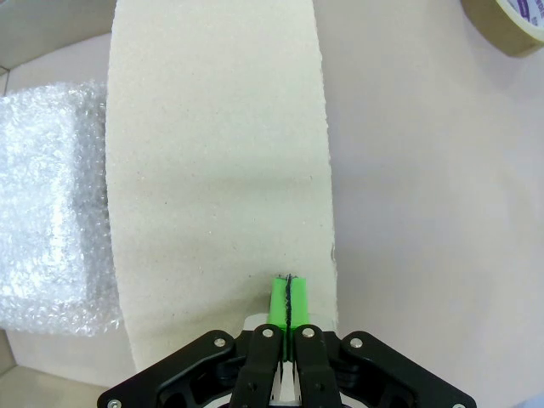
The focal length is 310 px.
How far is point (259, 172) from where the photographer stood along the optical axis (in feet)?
0.433

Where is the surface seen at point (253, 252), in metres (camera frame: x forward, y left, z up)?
(0.135, 0.009, -0.017)

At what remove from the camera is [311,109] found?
130 millimetres

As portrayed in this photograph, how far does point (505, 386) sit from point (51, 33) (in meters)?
0.603

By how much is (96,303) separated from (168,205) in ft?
0.580

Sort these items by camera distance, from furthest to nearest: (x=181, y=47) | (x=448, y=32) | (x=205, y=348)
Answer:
(x=448, y=32), (x=181, y=47), (x=205, y=348)

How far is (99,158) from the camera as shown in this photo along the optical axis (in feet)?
0.750

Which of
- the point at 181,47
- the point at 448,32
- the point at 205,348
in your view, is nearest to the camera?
the point at 205,348

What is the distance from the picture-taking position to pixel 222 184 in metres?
0.132

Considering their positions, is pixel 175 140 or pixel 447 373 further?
pixel 447 373

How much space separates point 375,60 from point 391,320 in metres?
0.219

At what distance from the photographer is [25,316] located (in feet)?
0.787

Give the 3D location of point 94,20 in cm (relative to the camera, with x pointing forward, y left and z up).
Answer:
(19.7, 15.5, 16.7)

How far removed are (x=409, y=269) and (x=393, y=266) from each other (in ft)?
0.051

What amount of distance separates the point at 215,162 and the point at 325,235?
2.27 inches

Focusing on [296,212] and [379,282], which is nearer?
[296,212]

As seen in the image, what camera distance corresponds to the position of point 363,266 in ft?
0.768

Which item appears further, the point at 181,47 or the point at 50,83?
the point at 50,83

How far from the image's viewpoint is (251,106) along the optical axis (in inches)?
5.09

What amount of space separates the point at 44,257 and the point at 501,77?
1.567 ft

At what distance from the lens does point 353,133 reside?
0.749 ft

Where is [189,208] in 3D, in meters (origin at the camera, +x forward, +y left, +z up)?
(0.132, 0.037, 0.002)

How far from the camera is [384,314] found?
0.236 meters
